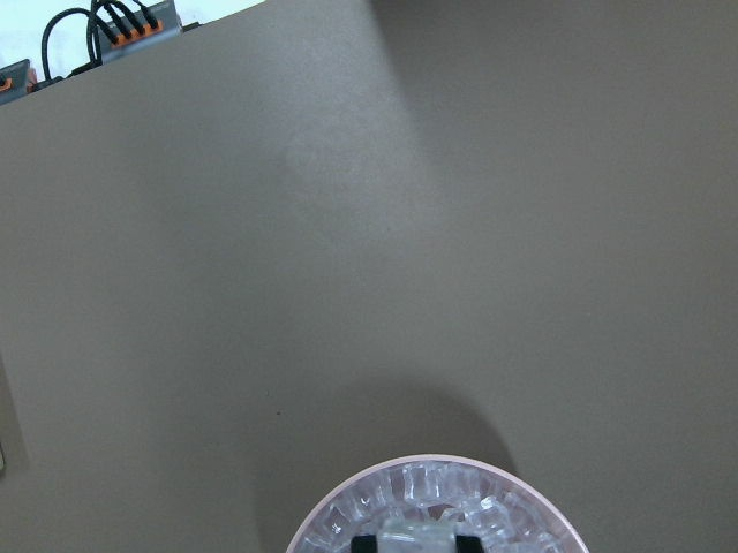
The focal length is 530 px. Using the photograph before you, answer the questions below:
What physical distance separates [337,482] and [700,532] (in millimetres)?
275

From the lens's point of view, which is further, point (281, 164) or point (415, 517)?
point (281, 164)

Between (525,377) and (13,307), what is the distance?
43.2 cm

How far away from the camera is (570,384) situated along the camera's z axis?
1.370 ft

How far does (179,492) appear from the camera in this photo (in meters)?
0.425

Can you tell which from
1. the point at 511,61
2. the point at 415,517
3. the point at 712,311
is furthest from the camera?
the point at 511,61

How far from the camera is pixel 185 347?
440 mm

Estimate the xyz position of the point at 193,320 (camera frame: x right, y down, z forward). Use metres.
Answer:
(-0.147, 0.038, 0.443)

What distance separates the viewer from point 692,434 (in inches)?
16.00

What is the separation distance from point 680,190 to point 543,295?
14.1 cm

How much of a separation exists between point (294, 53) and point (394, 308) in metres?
0.241

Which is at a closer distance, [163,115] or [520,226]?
[520,226]

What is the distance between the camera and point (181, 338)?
441mm

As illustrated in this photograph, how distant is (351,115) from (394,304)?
167 millimetres

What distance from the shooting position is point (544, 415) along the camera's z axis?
0.415 m

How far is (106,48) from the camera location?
551 mm

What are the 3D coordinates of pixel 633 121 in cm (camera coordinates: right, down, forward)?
(21.8, -12.7, 44.2)

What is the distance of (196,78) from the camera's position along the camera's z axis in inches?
18.59

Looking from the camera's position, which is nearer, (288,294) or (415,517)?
(415,517)

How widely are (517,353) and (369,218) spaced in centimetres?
16.2

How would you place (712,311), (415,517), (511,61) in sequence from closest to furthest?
(415,517) → (712,311) → (511,61)

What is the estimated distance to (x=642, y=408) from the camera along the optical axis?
0.411 m

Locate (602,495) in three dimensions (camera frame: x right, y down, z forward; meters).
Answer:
(0.176, 0.168, 0.405)
